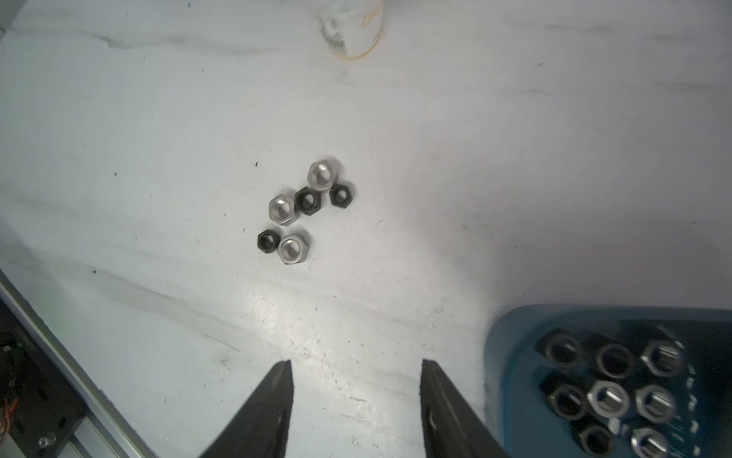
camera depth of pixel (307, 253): 22 cm
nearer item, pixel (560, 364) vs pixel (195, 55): pixel (560, 364)
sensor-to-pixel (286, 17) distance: 24 cm
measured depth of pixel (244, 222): 24 cm
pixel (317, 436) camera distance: 21 cm
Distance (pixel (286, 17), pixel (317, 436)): 35 cm
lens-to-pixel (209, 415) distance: 23 cm
